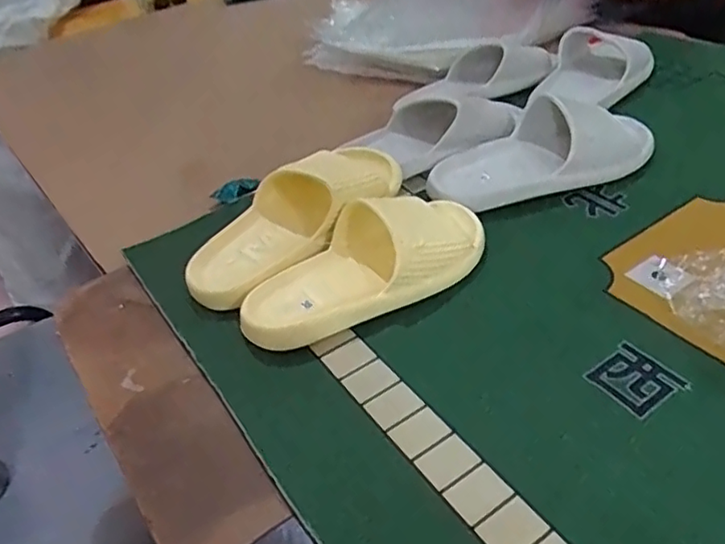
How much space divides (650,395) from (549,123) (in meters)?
0.363

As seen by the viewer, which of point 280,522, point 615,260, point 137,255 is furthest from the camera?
point 137,255

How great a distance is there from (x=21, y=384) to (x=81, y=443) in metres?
0.134

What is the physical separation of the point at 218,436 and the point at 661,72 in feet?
2.589

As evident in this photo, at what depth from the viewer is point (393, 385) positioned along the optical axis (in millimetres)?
490

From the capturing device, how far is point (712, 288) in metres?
0.462

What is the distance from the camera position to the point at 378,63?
108.6 cm

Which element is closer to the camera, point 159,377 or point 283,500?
point 283,500

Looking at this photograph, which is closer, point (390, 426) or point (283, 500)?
point (283, 500)

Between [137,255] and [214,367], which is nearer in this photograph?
[214,367]

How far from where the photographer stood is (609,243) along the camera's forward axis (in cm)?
59.7

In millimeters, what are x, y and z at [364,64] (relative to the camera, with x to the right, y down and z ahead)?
(4, -359, 1074)

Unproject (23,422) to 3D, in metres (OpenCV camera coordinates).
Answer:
(-0.434, 0.192, 0.794)

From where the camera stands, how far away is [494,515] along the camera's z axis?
40.1 centimetres

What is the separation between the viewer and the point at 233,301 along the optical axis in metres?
0.556

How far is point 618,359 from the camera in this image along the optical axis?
489 millimetres

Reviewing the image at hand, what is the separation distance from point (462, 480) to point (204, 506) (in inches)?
6.97

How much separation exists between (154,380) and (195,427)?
9.3 cm

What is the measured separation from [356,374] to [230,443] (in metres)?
0.113

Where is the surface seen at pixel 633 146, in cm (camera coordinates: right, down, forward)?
(29.8, -13.8, 68.3)

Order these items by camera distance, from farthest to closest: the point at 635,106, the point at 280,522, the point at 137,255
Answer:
the point at 635,106 → the point at 137,255 → the point at 280,522

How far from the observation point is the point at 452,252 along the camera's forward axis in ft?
1.841

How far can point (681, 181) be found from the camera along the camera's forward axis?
0.675 m
